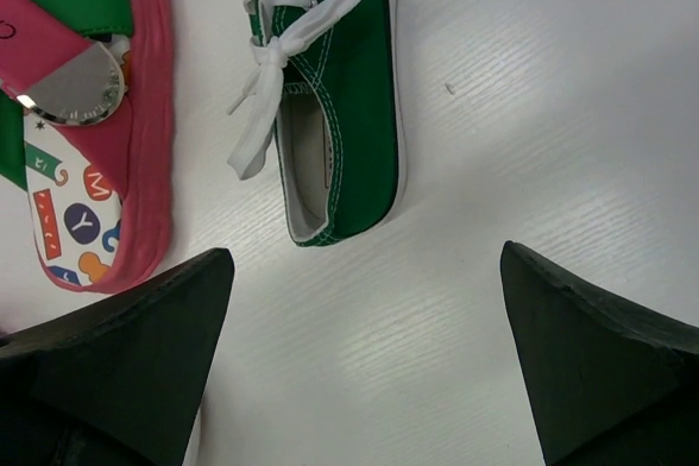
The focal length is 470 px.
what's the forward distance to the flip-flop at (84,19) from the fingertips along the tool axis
Around 158 mm.
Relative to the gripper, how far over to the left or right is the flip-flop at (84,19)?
Left 157 mm.
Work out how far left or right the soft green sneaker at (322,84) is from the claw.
Left 23 mm.
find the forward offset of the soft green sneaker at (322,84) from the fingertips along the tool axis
Around 110 mm.
